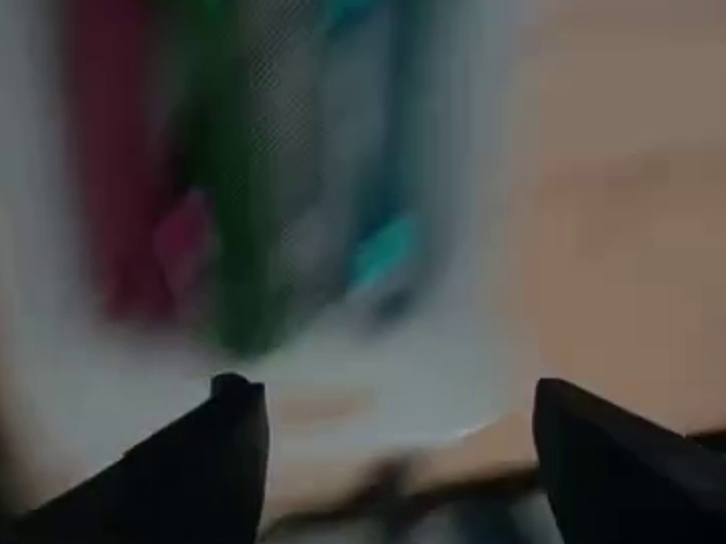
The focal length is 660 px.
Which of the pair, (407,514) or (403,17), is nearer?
(403,17)

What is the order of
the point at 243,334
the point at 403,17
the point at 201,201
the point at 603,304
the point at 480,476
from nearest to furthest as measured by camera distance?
the point at 403,17 → the point at 201,201 → the point at 243,334 → the point at 603,304 → the point at 480,476

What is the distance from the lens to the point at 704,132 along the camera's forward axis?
0.25 metres

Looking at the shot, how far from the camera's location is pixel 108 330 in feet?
0.82

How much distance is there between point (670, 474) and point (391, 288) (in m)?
0.19

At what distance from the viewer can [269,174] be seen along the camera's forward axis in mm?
227

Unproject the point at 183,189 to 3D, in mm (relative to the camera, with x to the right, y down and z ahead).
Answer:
(-62, -29, 226)

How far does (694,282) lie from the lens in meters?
0.28

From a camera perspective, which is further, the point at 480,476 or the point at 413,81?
the point at 480,476

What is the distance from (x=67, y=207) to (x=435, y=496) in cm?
21.8

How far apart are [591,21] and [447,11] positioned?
5.3 centimetres

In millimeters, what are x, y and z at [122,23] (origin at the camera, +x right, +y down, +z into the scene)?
(-74, -76, 201)

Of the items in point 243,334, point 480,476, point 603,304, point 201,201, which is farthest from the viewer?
point 480,476

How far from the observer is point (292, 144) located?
0.22 metres

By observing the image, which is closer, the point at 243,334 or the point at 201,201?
the point at 201,201

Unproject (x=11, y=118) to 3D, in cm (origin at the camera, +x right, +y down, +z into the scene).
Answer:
(-11.7, -5.1, 21.7)

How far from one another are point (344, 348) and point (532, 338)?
8.3cm

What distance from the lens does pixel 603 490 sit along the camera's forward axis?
0.270 ft

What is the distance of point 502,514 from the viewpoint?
338mm

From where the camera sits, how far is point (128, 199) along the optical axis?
227 millimetres

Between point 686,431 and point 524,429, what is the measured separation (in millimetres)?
86

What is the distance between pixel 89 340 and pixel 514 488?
0.22 metres

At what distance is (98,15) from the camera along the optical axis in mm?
200
